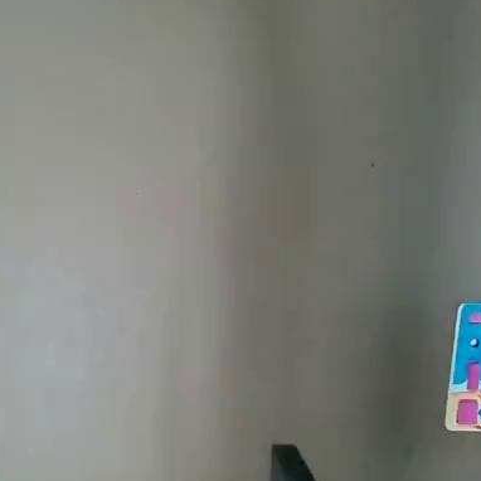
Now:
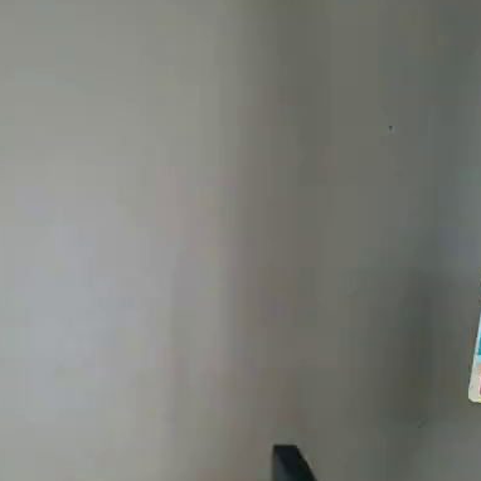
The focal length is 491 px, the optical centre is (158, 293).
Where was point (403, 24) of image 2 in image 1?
[376, 75]
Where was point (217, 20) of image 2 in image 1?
[205, 67]
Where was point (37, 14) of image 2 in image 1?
[37, 57]
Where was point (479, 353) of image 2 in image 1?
[453, 382]
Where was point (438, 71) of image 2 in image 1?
[409, 117]
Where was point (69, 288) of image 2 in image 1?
[61, 315]
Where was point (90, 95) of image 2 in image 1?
[85, 132]
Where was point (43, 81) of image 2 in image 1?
[41, 118]
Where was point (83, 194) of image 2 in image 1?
[77, 225]
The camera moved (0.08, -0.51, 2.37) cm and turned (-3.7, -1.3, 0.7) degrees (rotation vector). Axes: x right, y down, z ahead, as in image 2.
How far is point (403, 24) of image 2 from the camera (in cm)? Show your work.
Same point in image 1: (376, 75)
Lens distortion: small
Without the rotation = (376, 75) rotated by (3.7, 1.3, -0.7) degrees = (394, 30)
Shift in x = 394 − 403 = -9 px, too small to triangulate
Estimated depth ≈ 55.4 cm
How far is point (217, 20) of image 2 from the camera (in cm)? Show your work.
Same point in image 1: (205, 67)
Lens distortion: small
Without the rotation = (205, 67) rotated by (3.7, 1.3, -0.7) degrees = (215, 26)
Shift in y = 26 − 20 = 6 px, too small to triangulate
Estimated depth ≈ 55.8 cm
